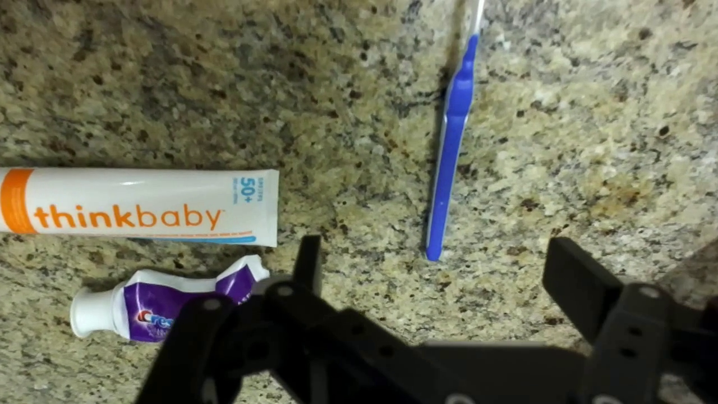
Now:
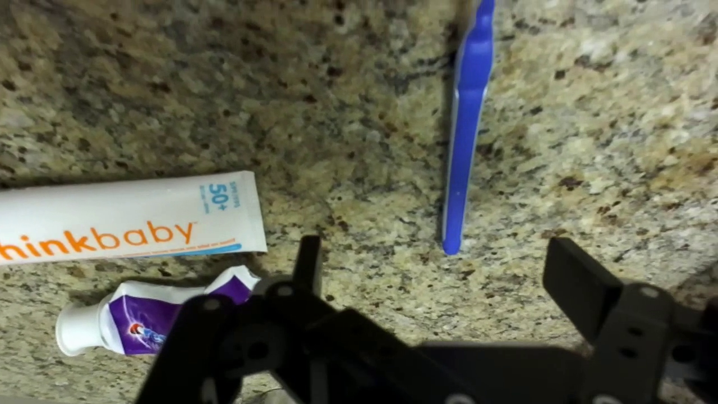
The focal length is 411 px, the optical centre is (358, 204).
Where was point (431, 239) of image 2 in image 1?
[416, 248]
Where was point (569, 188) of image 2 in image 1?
[528, 209]
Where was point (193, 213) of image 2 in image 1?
[223, 201]
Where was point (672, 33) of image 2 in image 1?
[597, 90]
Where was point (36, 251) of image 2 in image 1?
[84, 222]
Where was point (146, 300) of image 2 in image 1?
[158, 287]
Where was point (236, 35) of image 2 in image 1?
[286, 59]
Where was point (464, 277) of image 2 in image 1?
[442, 289]
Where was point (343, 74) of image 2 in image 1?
[361, 97]
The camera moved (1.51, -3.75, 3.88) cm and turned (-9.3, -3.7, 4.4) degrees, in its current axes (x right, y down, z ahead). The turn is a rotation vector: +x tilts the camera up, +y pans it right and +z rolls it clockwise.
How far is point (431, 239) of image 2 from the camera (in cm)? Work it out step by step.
Same point in image 1: (416, 248)
Lens distortion: small
Without the rotation = (416, 248) rotated by (9.3, 3.7, -4.4) degrees = (444, 176)
Shift in y = 176 − 239 = -63 px
Pixels from centre = 176 − 204 = -28 px
Depth = (focal length × move down − pixels from centre × move ahead) ÷ shift = (411 × (-3.75) − (-28) × 3.88) ÷ (-63) = (-1541.25 − (-108.64)) ÷ (-63) = -1432.61 ÷ (-63) = 22.7 cm
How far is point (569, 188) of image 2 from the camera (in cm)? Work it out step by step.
Same point in image 1: (528, 209)
Lens distortion: small
Without the rotation = (528, 209) rotated by (9.3, 3.7, -4.4) degrees = (560, 126)
Shift in y = 126 − 188 = -62 px
Pixels from centre = 126 − 204 = -78 px
Depth = (focal length × move down − pixels from centre × move ahead) ÷ shift = (411 × (-3.75) − (-78) × 3.88) ÷ (-62) = (-1541.25 − (-302.64)) ÷ (-62) = -1238.61 ÷ (-62) = 20.0 cm
